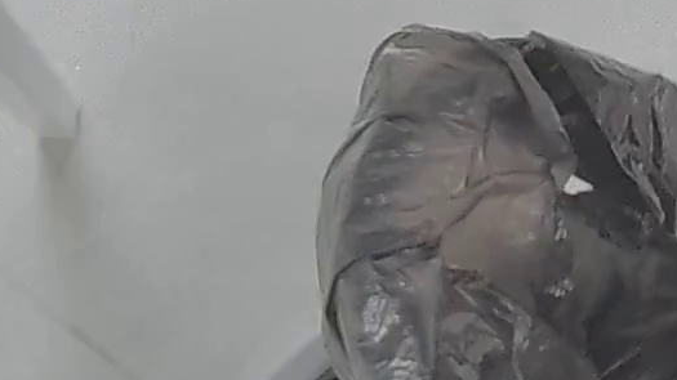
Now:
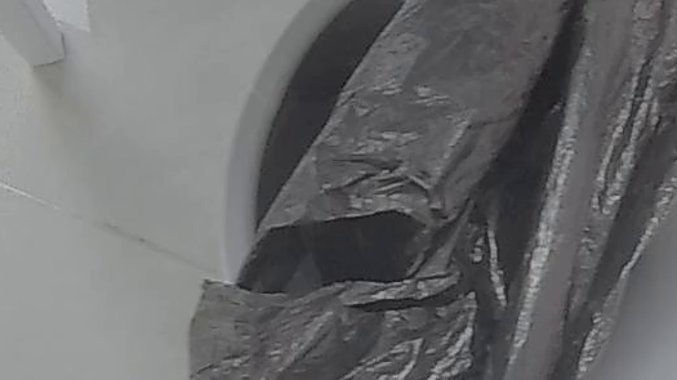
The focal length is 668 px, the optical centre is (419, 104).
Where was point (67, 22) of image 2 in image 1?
[85, 99]
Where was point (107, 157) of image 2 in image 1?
[94, 258]
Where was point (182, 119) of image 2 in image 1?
[182, 239]
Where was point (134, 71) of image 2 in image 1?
[146, 173]
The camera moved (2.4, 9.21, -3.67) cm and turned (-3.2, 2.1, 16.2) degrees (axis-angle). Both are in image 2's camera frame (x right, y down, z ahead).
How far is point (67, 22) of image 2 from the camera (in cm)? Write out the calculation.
In image 1: (85, 99)
Lens distortion: too large to triangulate
Estimated depth ≈ 43.1 cm
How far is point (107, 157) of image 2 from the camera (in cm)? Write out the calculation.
In image 1: (94, 258)
Lens distortion: too large to triangulate
Estimated depth ≈ 41.8 cm
